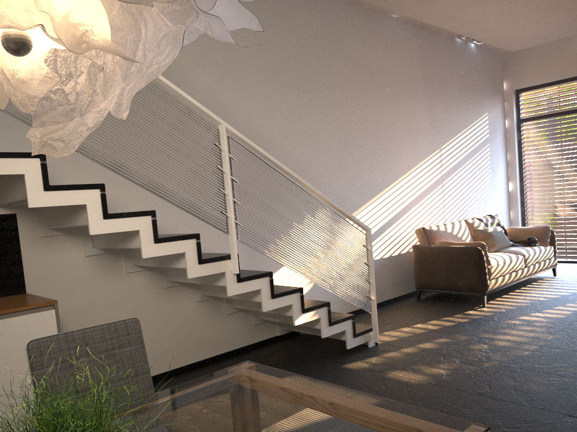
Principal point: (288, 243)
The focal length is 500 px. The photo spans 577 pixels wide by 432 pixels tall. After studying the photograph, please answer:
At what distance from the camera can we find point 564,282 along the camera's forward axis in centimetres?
654

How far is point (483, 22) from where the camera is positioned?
20.8ft

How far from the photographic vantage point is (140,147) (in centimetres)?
288

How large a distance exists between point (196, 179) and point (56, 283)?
1286 millimetres

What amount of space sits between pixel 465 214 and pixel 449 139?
1150 mm

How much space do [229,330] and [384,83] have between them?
3.60 meters

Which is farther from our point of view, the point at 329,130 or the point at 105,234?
the point at 329,130

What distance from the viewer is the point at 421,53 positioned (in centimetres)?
664

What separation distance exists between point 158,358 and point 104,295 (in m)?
0.70

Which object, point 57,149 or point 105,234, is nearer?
point 57,149

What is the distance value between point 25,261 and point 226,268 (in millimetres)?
1343

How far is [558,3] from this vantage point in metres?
5.88

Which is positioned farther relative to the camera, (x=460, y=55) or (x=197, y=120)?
(x=460, y=55)

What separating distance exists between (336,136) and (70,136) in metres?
4.59

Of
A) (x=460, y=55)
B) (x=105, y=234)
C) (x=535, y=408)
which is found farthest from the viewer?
(x=460, y=55)

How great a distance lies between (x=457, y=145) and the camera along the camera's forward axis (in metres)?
7.31

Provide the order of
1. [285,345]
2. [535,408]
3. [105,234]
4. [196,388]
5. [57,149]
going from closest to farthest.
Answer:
1. [57,149]
2. [196,388]
3. [535,408]
4. [105,234]
5. [285,345]

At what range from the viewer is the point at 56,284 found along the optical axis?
3.47 m

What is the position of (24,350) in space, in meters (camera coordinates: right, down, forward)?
(-1.47, 0.59, 2.77)

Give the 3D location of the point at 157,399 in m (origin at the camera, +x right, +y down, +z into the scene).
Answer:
(-0.44, 0.52, 1.67)

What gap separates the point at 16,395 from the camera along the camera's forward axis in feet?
9.00

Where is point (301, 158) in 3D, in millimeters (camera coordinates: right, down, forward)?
(136, -868, 5113)

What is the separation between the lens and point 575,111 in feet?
25.4
